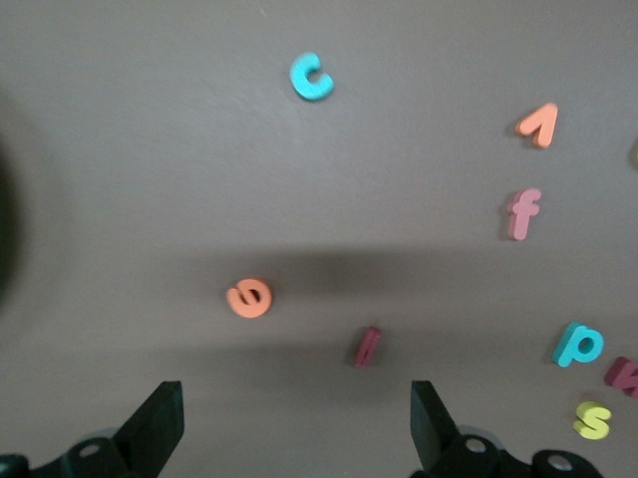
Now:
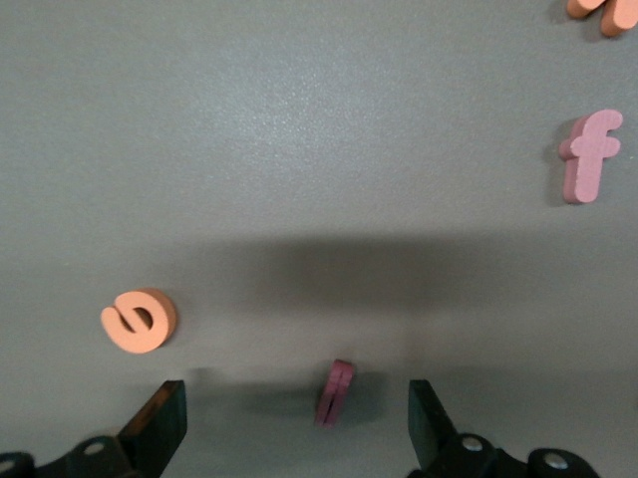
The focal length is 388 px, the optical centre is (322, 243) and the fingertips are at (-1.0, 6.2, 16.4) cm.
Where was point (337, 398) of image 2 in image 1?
[370, 349]
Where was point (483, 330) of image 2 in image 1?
[458, 310]
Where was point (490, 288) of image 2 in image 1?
[463, 285]
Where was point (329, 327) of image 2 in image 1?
[367, 305]
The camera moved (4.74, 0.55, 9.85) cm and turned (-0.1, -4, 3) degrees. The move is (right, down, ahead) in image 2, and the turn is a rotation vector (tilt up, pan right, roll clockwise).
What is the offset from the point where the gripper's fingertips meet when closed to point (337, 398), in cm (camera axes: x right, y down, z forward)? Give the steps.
In image 1: (370, 349)
Lens distortion: small
Without the rotation = (370, 349) rotated by (0.1, 4, -3) degrees = (403, 346)
Parallax in x = 403 - 337 = 66 px
Pixels from centre = 403 - 322 = 81 px
Depth = (focal length * move right - pixels from centre * move ahead) / parallax = (388 * 4.74 - 81 * 9.85) / 66 = (1839.12 - 797.85) / 66 = 1041.27 / 66 = 15.8 cm
Right of the camera = (x - centre x) * depth / focal length = (337 - 322) * 15.8 / 388 = 0.6 cm
Down from the camera = (y - centre y) * depth / focal length = (398 - 243) * 15.8 / 388 = 6.3 cm
Offset = (right, down, depth) - fingertips = (0.6, 6.3, 15.8) - (-1.0, 6.2, 16.4) = (1.6, 0.1, -0.6) cm
Between the fingers? yes
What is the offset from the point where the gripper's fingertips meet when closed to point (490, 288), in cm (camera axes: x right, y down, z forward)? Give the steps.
In image 1: (463, 285)
Lens distortion: small, but the parallax is too slight for a reliable depth
Depth by eye ≈ 15.3 cm
Right of the camera = (x - centre x) * depth / focal length = (490 - 322) * 15.3 / 388 = 6.6 cm
Down from the camera = (y - centre y) * depth / focal length = (288 - 243) * 15.3 / 388 = 1.8 cm
Offset = (right, down, depth) - fingertips = (6.6, 1.8, 15.3) - (-1.0, 6.2, 16.4) = (7.6, -4.4, -1.1) cm
Between the fingers? no
